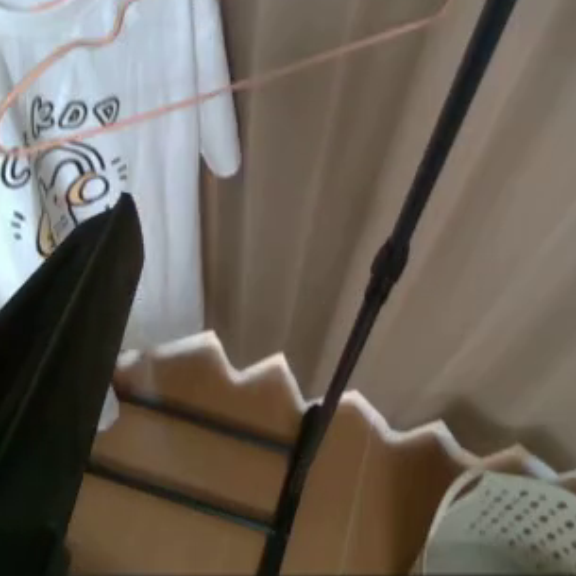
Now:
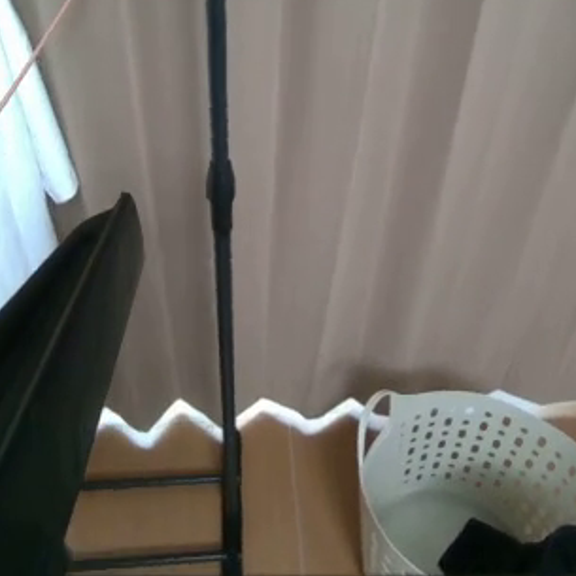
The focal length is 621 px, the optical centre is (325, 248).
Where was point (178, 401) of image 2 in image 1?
[279, 354]
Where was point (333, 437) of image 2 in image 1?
[409, 454]
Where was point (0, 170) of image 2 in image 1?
[170, 151]
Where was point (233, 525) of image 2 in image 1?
[289, 505]
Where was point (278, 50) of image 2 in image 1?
[502, 97]
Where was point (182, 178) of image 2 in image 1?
[349, 190]
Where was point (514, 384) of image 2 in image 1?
out of view
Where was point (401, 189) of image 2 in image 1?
out of view
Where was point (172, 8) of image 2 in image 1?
[399, 30]
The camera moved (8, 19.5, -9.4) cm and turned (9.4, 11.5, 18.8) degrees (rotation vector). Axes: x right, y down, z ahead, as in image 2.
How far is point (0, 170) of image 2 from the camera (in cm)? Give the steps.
Match in image 1: (170, 151)
Lens distortion: small
Corrected for the turn = (170, 151) rotated by (-9.4, -11.5, -18.8) degrees = (24, 329)
Shift in y = 329 - 170 = 159 px
Pixels from centre = 329 - 248 = 81 px
Depth = (focal length * move down - pixels from centre * move ahead) / shift = (621 * 19.5 - 81 * (-9.4)) / 159 = (12109.5 - (-761.4)) / 159 = 12870.9 / 159 = 80.9 cm
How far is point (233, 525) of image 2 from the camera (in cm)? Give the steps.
Match in image 1: (289, 505)
Lens distortion: small
Corrected for the turn = (289, 505) rotated by (-9.4, -11.5, -18.8) degrees = (267, 658)
Shift in y = 658 - 525 = 133 px
Pixels from centre = 658 - 248 = 410 px
Depth = (focal length * move down - pixels from centre * move ahead) / shift = (621 * 19.5 - 410 * (-9.4)) / 133 = (12109.5 - (-3854)) / 133 = 15963.5 / 133 = 120.0 cm
